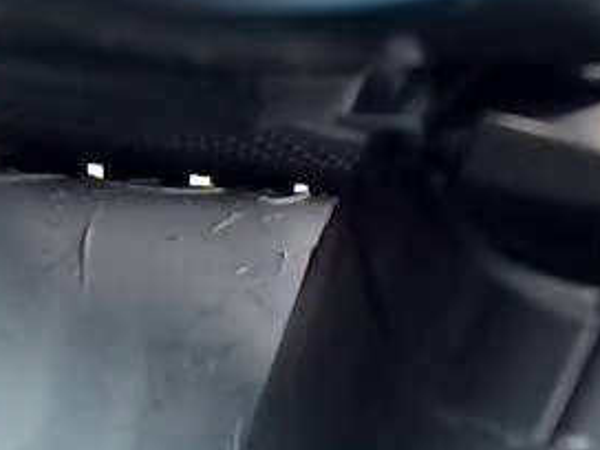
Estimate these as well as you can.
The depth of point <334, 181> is 0.095 meters.
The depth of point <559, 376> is 0.058 meters.
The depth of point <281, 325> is 0.093 meters.
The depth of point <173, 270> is 0.096 meters.
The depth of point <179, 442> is 0.088 meters.
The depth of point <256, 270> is 0.096 meters.
